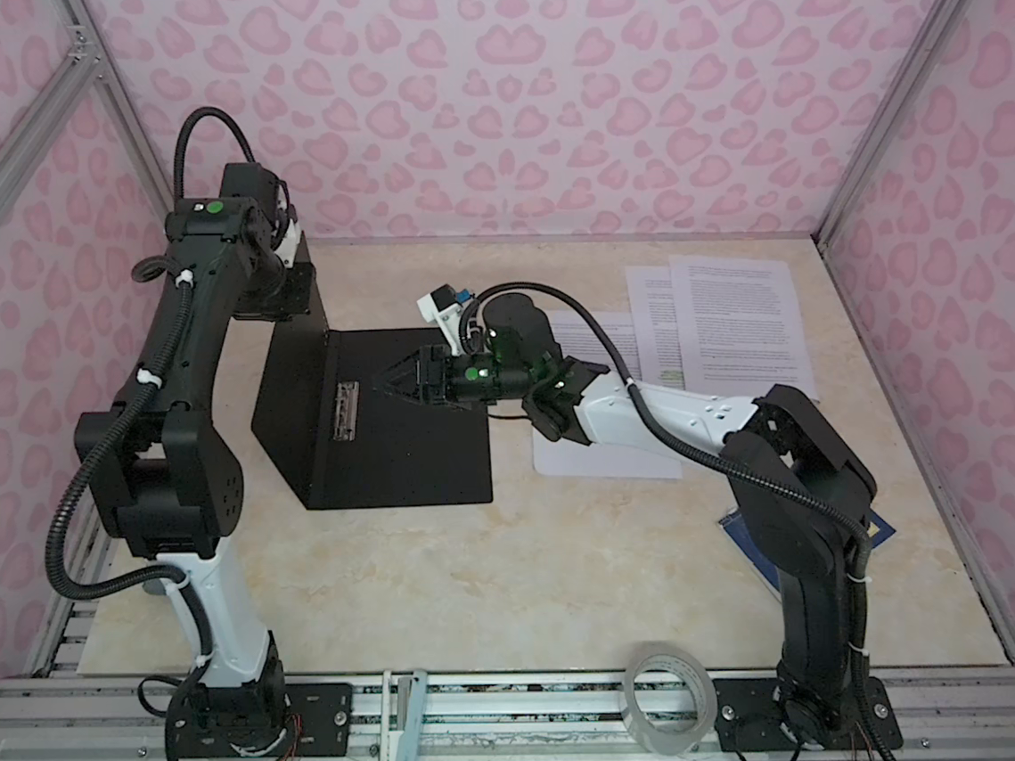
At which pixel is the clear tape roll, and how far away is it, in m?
(659, 741), 0.716 m
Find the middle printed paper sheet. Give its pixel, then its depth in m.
(659, 347), 1.079 m
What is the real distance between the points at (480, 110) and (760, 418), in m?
0.684
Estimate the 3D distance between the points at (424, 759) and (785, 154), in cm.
103.2
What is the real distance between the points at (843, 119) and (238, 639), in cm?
111.8
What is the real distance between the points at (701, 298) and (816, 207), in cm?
30.2
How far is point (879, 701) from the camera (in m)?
0.754
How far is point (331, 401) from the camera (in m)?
1.008
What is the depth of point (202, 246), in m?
0.594
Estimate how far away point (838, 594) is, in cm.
55.6
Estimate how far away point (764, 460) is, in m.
0.508
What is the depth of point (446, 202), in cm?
120.0
